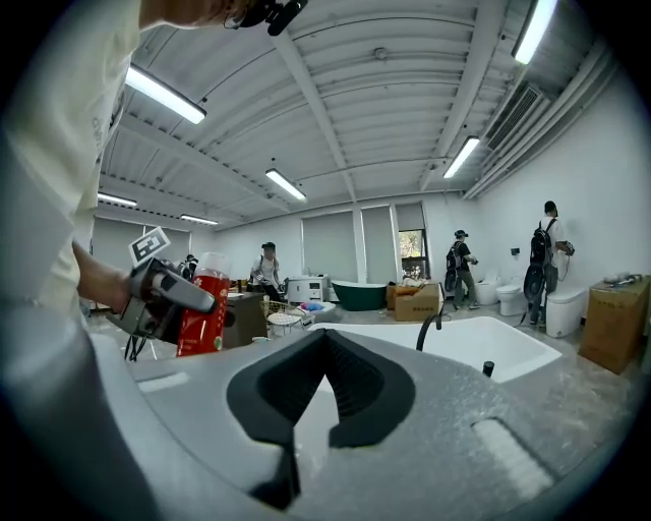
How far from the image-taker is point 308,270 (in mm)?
4242

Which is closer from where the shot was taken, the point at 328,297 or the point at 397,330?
the point at 397,330

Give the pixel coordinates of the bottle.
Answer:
[201, 332]

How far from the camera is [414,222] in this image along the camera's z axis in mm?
3590

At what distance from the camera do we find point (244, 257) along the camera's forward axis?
15.824 ft

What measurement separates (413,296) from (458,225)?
7.967ft

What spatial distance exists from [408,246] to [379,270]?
0.975 meters

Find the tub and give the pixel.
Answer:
[488,347]

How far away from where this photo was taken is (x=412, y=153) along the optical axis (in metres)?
2.149

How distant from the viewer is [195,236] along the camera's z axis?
16.626ft

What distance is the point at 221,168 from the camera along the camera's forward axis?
207.0 centimetres

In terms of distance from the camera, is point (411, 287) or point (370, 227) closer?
point (411, 287)

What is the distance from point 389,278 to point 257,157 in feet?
12.376

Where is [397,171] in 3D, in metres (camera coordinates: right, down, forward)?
(1.429, -1.730, 2.725)

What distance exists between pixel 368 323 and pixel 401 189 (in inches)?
120.61

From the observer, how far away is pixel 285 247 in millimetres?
4435

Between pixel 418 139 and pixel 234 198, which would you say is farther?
pixel 234 198

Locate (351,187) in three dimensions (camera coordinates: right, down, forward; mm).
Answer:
(543, -1504, 3156)

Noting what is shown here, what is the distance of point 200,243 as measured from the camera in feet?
16.357
